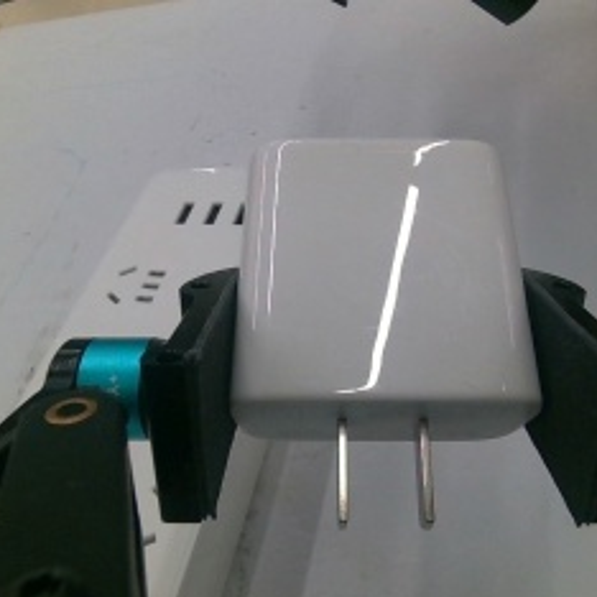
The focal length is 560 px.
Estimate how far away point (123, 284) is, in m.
0.225
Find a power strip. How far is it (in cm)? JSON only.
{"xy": [169, 274], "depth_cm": 22.3}
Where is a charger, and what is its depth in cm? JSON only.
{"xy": [378, 289], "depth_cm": 9.4}
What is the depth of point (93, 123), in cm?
37.3
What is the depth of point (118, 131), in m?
0.359
